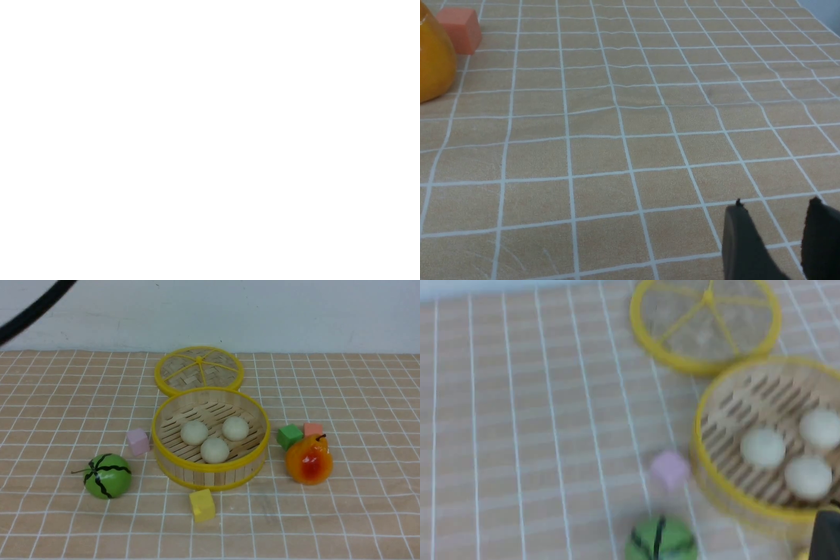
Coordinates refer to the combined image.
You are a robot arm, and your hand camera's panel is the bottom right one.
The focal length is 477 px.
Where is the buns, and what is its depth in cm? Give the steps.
Position in the image: (762, 446)
Edges: (741, 440), (784, 454)
Span in the image = sqrt((784 - 741)**2 + (454 - 440)**2) = 45 px
Real span ~ 5.1 cm
Depth = focal length * real span / span in the image = 477 * 5.1 / 45 = 54.1 cm
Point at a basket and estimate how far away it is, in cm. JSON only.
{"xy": [697, 441], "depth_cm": 52.6}
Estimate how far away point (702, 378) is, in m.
0.638
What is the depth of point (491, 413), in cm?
59.8
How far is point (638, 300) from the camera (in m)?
0.670
